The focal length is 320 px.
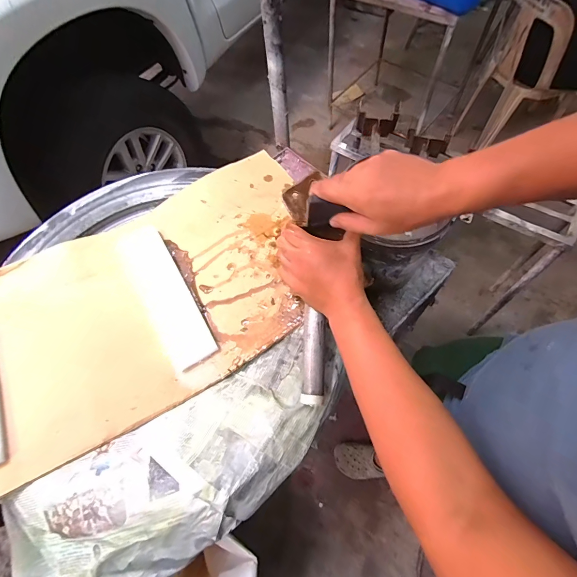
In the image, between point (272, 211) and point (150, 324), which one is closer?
point (150, 324)

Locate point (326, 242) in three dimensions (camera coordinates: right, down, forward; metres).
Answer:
(0.050, -0.060, 0.418)

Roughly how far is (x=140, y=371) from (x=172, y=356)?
0.169ft

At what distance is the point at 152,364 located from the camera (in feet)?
1.69

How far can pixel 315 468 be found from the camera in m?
1.24

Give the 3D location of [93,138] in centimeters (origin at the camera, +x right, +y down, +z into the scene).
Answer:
(-71.1, -54.8, 116.5)

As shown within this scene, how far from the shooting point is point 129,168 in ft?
4.39

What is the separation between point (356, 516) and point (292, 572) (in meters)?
0.29

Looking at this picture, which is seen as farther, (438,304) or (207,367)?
(438,304)

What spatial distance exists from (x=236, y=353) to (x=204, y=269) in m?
0.18

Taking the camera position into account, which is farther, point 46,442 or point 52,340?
point 52,340

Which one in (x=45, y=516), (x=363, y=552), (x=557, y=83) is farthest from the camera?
(x=557, y=83)

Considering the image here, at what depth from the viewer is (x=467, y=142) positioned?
6.407 feet

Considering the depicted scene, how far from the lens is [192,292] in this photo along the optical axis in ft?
1.90

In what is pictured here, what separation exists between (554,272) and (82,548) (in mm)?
1911

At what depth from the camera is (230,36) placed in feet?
5.02

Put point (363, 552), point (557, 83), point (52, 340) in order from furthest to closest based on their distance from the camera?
point (557, 83)
point (363, 552)
point (52, 340)

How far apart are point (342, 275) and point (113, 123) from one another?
1.22m

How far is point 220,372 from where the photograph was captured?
50.3 centimetres

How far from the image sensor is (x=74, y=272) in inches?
23.18

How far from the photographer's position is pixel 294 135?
212.3 centimetres

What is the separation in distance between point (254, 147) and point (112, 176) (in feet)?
3.65

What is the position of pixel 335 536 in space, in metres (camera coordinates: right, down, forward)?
(0.161, 0.855, 1.103)
